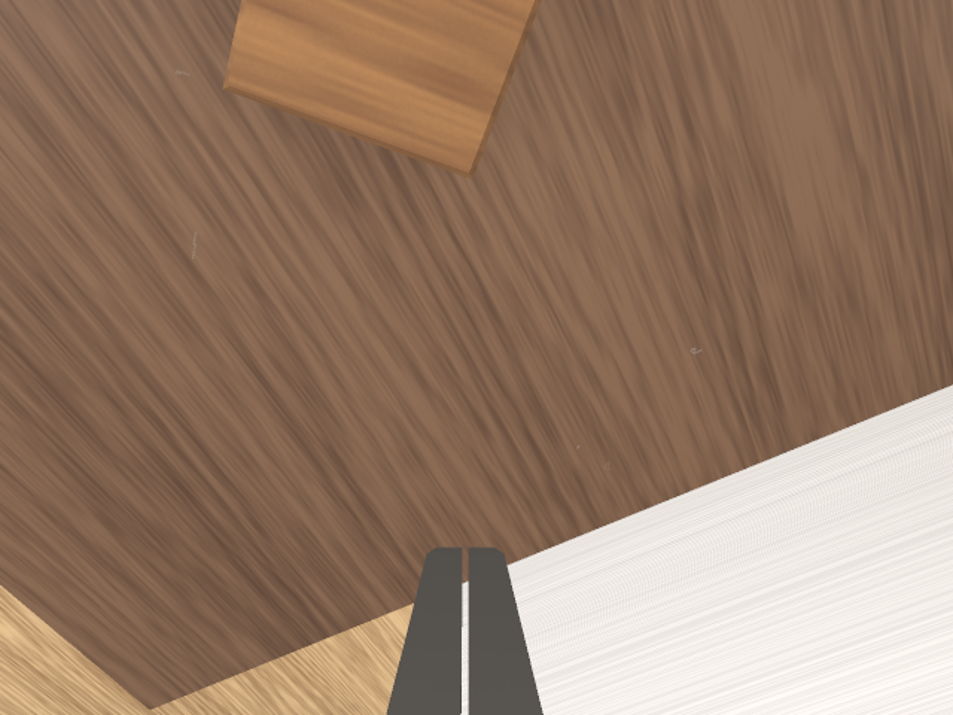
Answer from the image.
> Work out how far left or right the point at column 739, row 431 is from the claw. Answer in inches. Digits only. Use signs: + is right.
3.8
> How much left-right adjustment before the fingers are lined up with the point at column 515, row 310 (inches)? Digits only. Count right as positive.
0.6
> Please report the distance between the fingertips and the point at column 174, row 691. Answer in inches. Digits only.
10.7
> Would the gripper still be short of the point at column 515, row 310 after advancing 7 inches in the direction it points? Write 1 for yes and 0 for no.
0
